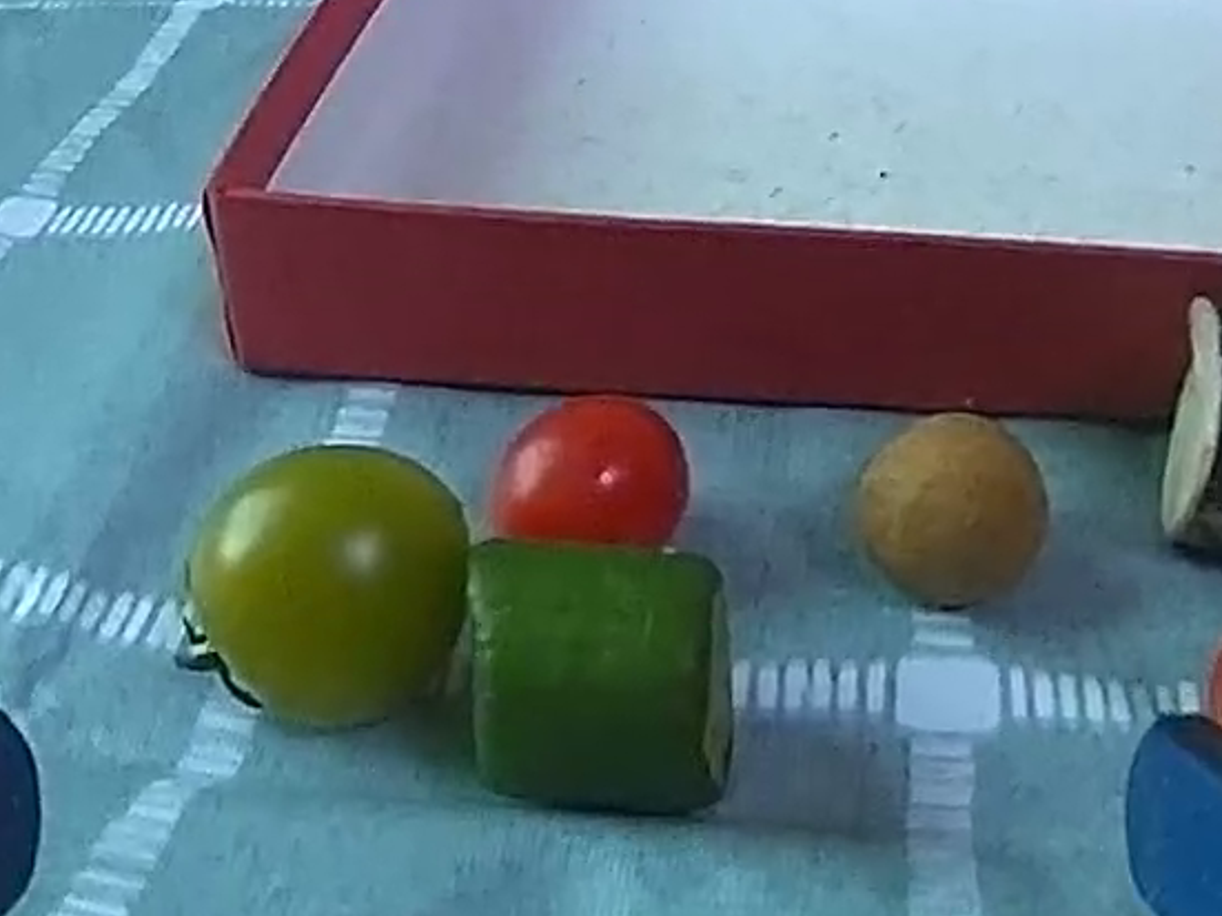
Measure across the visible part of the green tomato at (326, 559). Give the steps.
Actual span ≈ 3.5 cm
Endpoints: (316, 725), (333, 444)
Span in the image = √((333 - 316)² + (725 - 444)²) = 282 px
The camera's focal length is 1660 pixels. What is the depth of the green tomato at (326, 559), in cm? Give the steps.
Depth = focal length · actual span / span in the image = 1660 · 3.5 / 282 = 20.6 cm
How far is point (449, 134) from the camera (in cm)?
34.0
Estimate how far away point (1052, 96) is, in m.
0.347
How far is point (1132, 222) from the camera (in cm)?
30.5
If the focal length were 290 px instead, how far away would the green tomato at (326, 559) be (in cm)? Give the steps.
Depth = focal length · actual span / span in the image = 290 · 3.5 / 282 = 3.6 cm
